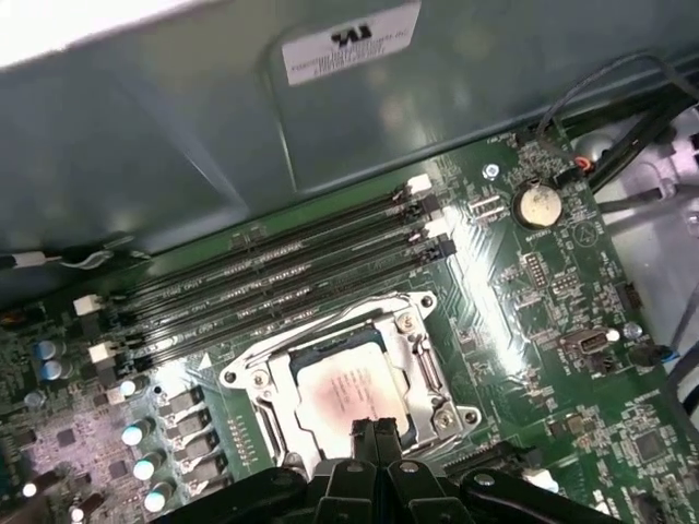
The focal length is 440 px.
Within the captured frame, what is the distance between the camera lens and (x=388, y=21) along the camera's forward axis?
0.295 feet

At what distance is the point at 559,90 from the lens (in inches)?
7.18

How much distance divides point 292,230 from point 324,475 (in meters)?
0.12

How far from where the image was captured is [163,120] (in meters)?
0.10

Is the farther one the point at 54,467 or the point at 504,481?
the point at 54,467

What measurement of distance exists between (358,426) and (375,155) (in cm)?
10.5

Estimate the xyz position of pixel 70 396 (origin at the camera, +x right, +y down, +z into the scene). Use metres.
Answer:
(-0.121, 0.057, 0.187)

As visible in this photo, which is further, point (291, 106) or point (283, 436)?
point (283, 436)

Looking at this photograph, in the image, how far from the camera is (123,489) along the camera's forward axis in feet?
0.61

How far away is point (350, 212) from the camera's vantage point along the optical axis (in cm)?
19.9

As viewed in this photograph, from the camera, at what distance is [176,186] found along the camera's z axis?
5.47 inches

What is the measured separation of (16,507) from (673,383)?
27.9 centimetres

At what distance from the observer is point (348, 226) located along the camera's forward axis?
19.9cm

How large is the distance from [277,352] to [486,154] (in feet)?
0.44

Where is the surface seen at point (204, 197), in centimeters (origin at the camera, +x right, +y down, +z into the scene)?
(-5.2, -2.5, 15.8)

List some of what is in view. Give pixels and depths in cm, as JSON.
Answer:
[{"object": "socket", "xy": [433, 377], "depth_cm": 19.1}, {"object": "green motherboard", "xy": [547, 307], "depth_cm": 20.3}]

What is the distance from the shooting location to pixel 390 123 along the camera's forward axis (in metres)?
0.15

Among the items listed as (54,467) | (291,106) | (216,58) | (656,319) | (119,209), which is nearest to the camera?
(216,58)
